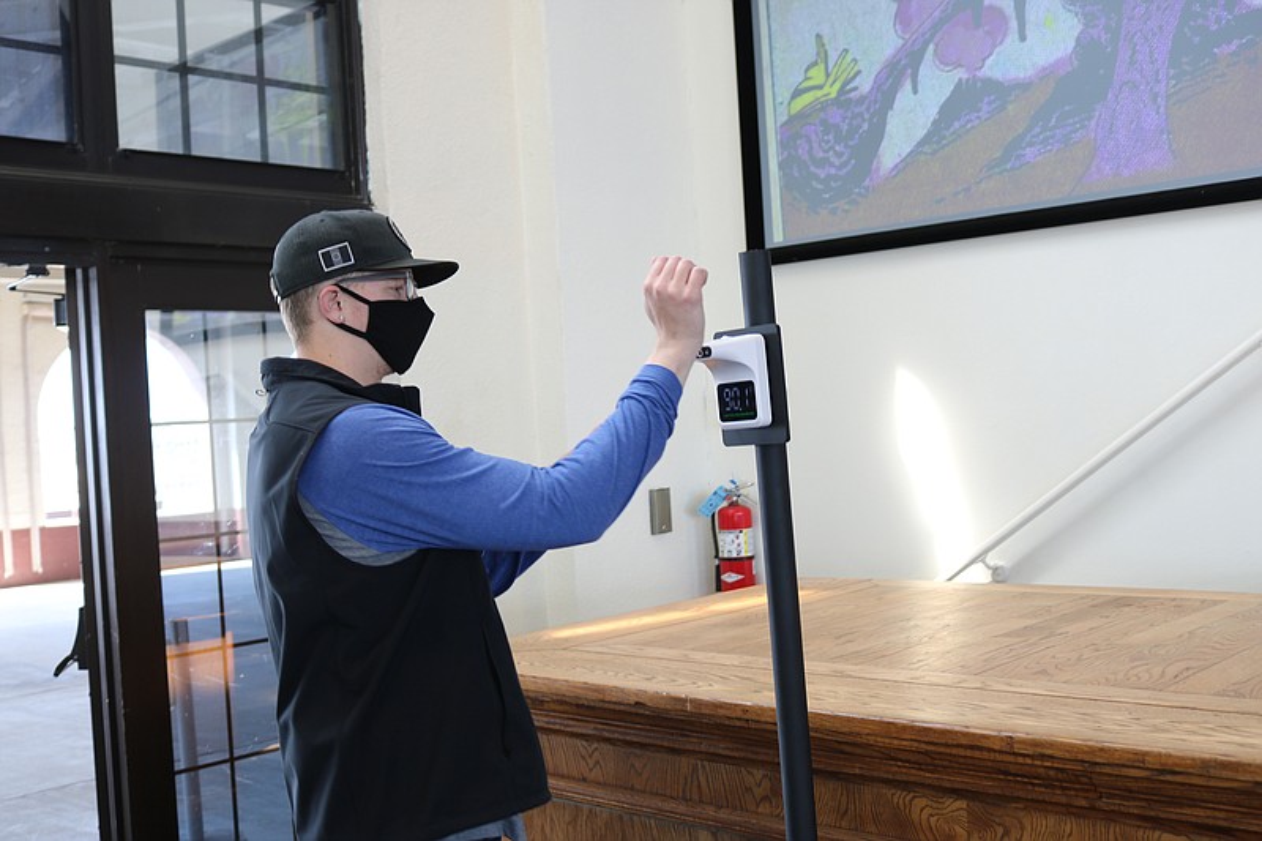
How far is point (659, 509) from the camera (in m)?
3.941
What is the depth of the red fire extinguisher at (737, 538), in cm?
396.8
